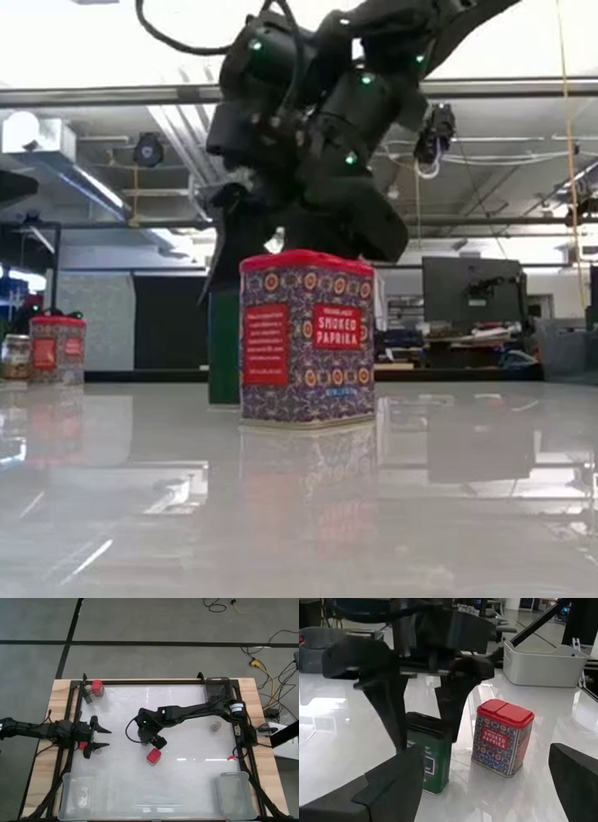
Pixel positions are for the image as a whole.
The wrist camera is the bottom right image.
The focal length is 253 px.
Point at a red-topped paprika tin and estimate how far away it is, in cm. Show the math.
Location: (502, 738)
Edges: (490, 768), (509, 703)
Size in pixels = sqrt((509 - 490)^2 + (768 - 703)^2) = 68 px
True size: about 9.1 cm
Depth = focal length * true size / size in pixels = 253 * 9.1 / 68 = 33.9 cm
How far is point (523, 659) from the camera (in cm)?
60.9
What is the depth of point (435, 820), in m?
0.264
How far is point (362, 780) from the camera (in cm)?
7.2
